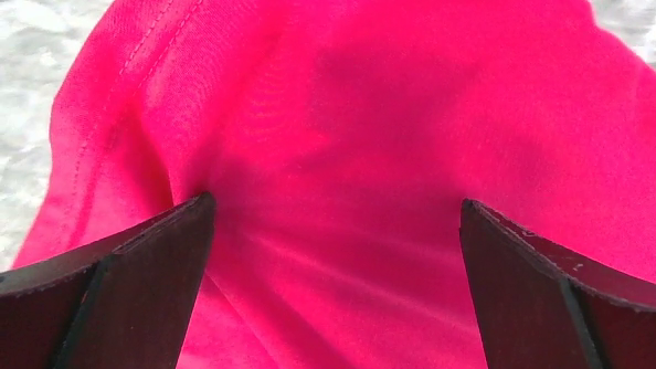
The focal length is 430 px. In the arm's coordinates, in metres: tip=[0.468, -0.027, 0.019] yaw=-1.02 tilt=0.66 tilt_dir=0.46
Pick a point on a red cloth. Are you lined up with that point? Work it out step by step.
Red cloth: pixel (339, 59)
Spot straight below the gripper: (334, 206)
Gap right in the picture ≈ 0.002 m
Gap up in the picture ≈ 0.049 m
Picture right, in the arm's axes = (cos(yaw), sin(yaw)) = (cos(-1.02), sin(-1.02)) = (0.523, -0.852)
Picture up, in the arm's axes = (-sin(yaw), cos(yaw)) = (0.852, 0.523)
Move = gap right × picture right + gap up × picture up = 0.002 × (0.523, -0.852) + 0.049 × (0.852, 0.523) = (0.043, 0.024) m
Target = tip + move = (0.468, -0.027) + (0.043, 0.024) = (0.511, -0.003) m
Length of the move = √(0.043² + 0.024²) = 0.049 m
Lined up (within 0.02 m)? 0.049 ≥ 0.02, so no
